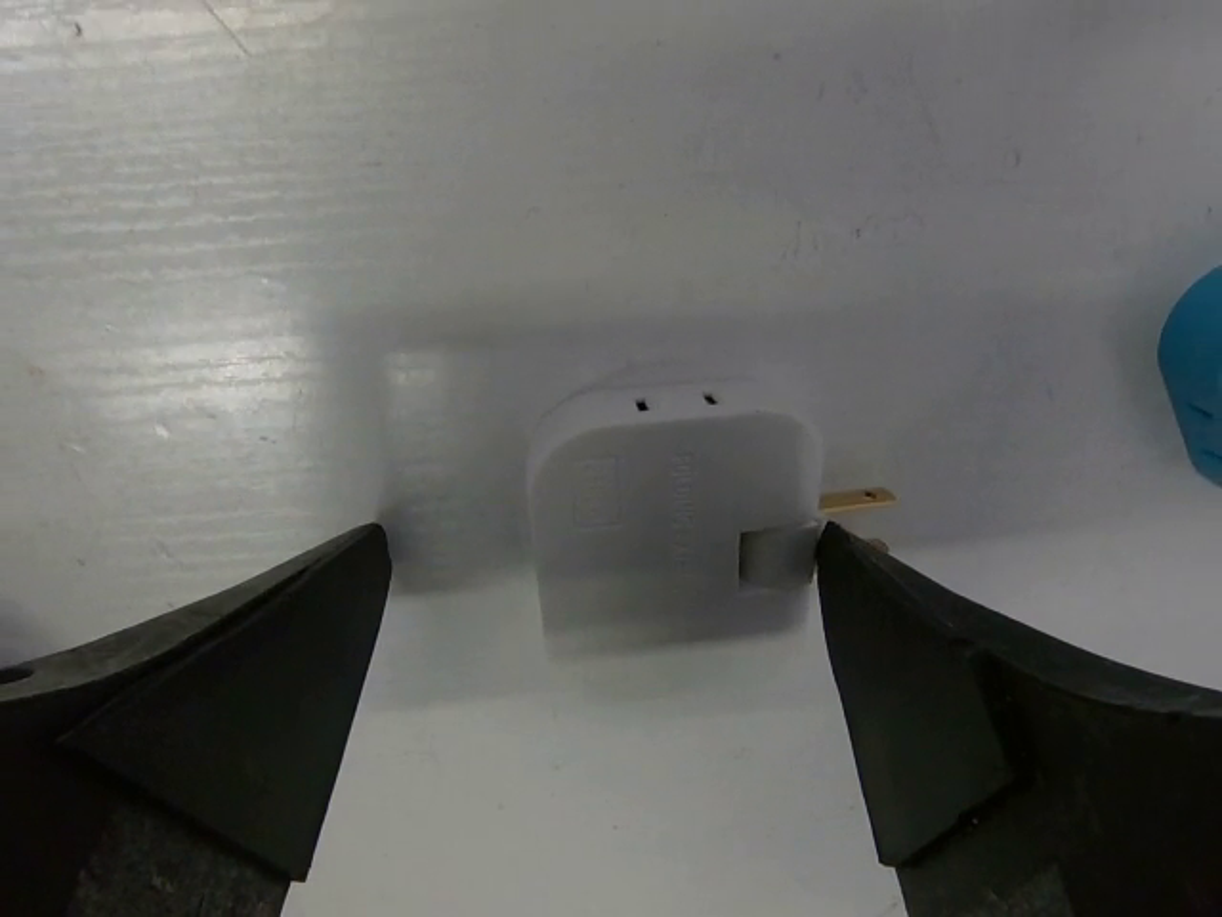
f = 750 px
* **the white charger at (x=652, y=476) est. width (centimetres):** 5.5
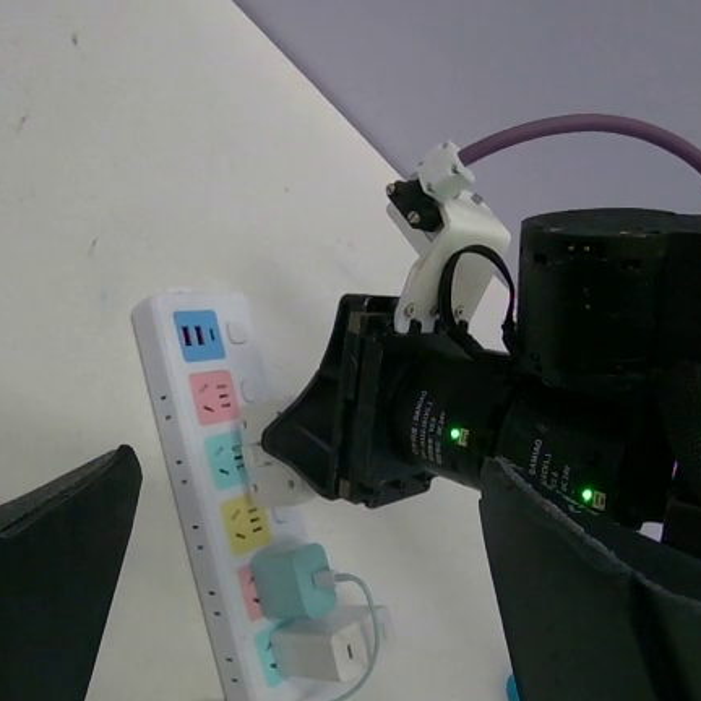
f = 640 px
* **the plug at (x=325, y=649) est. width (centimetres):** 3.3
